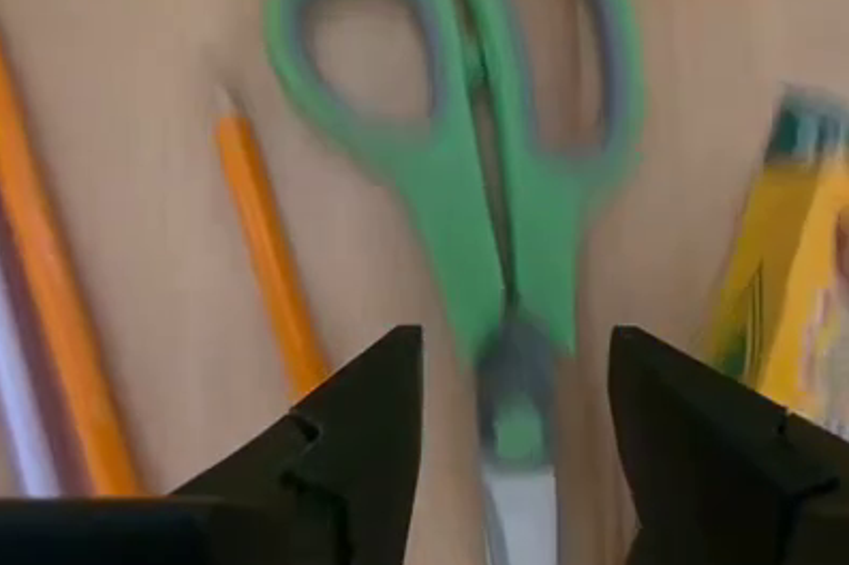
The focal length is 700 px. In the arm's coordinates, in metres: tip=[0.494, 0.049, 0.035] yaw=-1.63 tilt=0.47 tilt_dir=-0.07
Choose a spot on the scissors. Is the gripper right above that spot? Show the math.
Scissors: pixel (510, 292)
Going straight down, the gripper lands at: (512, 341)
Offset right in the image ≈ -0.001 m
Offset up in the image ≈ 0.010 m
Image right, in the arm's axes = (cos(yaw), sin(yaw)) = (cos(-1.63), sin(-1.63)) = (-0.059, -0.998)
Image up, in the arm's axes = (-sin(yaw), cos(yaw)) = (0.998, -0.059)
Move = offset right × image right + offset up × image up = -0.001 × (-0.059, -0.998) + 0.010 × (0.998, -0.059) = (0.010, 0.000) m
Target = tip + move = (0.494, 0.049) + (0.010, 0.000) = (0.504, 0.049) m
Length of the move = √(0.010² + 0.000²) = 0.010 m
Lined up (within 0.02 m)? 0.010 < 0.02, so yes
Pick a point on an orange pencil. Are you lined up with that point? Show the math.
Orange pencil: pixel (67, 328)
Going straight down, the gripper lands at: (512, 341)
Offset right in the image ≈ -0.090 m
Offset up in the image ≈ 0.003 m
Image right, in the arm's axes = (cos(yaw), sin(yaw)) = (cos(-1.63), sin(-1.63)) = (-0.059, -0.998)
Image up, in the arm's axes = (-sin(yaw), cos(yaw)) = (0.998, -0.059)
Move = offset right × image right + offset up × image up = -0.090 × (-0.059, -0.998) + 0.003 × (0.998, -0.059) = (0.008, 0.090) m
Target = tip + move = (0.494, 0.049) + (0.008, 0.090) = (0.502, 0.139) m
Length of the move = √(0.008² + 0.090²) = 0.090 m
Lined up (within 0.02 m)? 0.090 ≥ 0.02, so no
